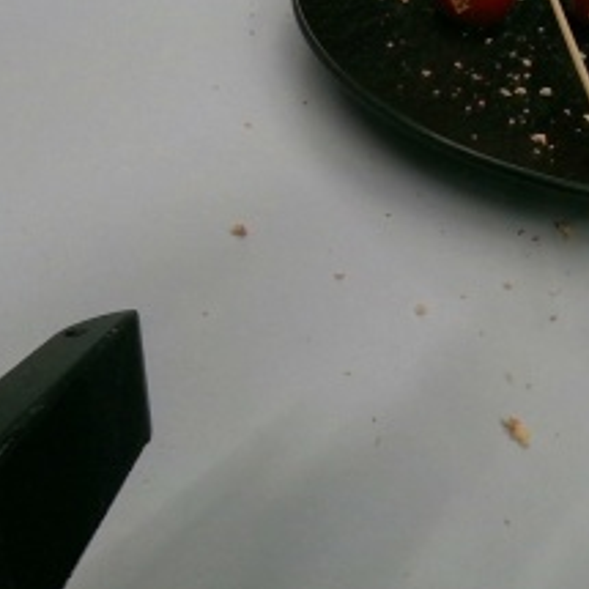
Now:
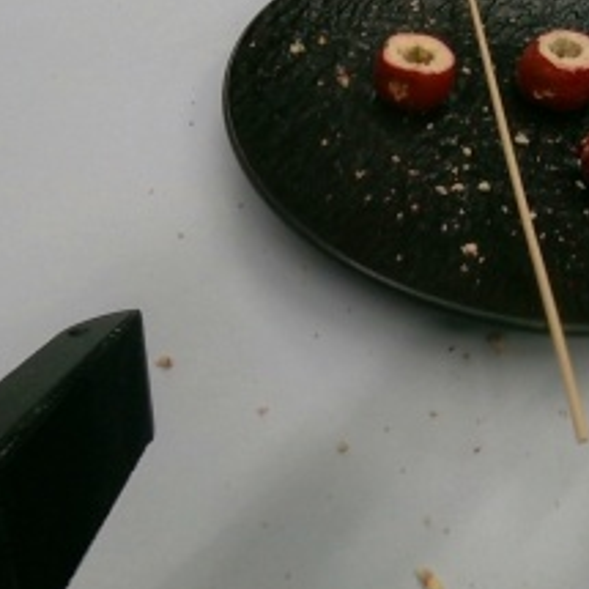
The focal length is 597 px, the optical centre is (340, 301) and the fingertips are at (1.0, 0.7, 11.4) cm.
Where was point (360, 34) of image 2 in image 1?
out of view
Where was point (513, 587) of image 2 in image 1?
out of view
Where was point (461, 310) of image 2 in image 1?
[539, 178]
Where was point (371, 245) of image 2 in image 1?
[446, 125]
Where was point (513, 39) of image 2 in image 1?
out of view
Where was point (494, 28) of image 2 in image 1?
out of view
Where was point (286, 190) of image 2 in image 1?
[359, 75]
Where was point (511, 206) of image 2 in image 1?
[573, 107]
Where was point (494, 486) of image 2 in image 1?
[572, 350]
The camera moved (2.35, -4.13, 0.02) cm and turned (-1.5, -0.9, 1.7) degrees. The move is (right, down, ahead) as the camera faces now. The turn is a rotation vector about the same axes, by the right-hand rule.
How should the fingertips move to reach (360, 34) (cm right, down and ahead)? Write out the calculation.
Match in image 1: out of view, so can't triangulate
Estimated depth ~ 24.5 cm
Right of the camera = (x - centre x) * depth / focal length = (360 - 340) * 24.5 / 597 = 0.8 cm
Down from the camera = (y - centre y) * depth / focal length = (34 - 301) * 24.5 / 597 = -11.0 cm
From the fingertips = (right, down, depth) - fingertips = (0.8, -11.0, 24.5) - (1.0, 0.7, 11.4) = (-0.2, -11.7, 13.1) cm
Between the fingers? no
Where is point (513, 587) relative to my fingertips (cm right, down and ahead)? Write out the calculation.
Match in image 1: out of view, so can't triangulate
Estimated depth ~ 14.2 cm
Right of the camera = (x - centre x) * depth / focal length = (513 - 340) * 14.2 / 597 = 4.1 cm
Down from the camera = (y - centre y) * depth / focal length = (587 - 301) * 14.2 / 597 = 6.8 cm
From the fingertips = (right, down, depth) - fingertips = (4.1, 6.8, 14.2) - (1.0, 0.7, 11.4) = (3.1, 6.1, 2.8) cm
Between the fingers? no
